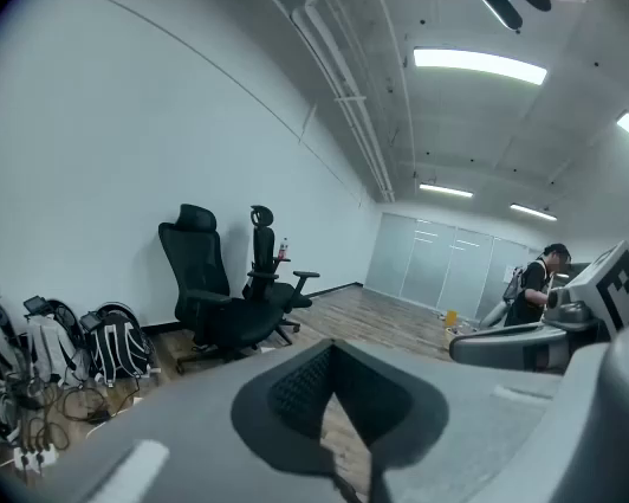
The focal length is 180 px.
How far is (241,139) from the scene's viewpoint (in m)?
1.414

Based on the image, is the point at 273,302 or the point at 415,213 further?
the point at 415,213

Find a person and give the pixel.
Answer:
(539, 283)

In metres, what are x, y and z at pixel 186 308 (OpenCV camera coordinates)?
(-0.746, 0.323, 0.903)

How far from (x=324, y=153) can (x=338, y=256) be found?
2.015 m

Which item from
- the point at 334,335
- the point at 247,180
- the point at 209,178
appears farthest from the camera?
the point at 334,335

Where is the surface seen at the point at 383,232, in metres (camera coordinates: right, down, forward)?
(2.073, -0.576, 5.100)

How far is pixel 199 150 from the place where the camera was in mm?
1156

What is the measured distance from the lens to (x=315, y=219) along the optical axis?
268.6 cm

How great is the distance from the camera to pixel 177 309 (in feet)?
2.937

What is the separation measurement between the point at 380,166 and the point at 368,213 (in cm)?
161.7

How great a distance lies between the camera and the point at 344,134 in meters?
2.791

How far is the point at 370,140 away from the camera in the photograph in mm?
2473

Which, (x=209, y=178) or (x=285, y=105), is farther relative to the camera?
(x=285, y=105)

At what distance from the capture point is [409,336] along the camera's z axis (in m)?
2.212

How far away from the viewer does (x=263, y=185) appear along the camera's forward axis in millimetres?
1764

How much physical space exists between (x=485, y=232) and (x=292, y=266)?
16.691 feet

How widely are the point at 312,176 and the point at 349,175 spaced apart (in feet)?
4.130

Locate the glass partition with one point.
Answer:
(435, 265)
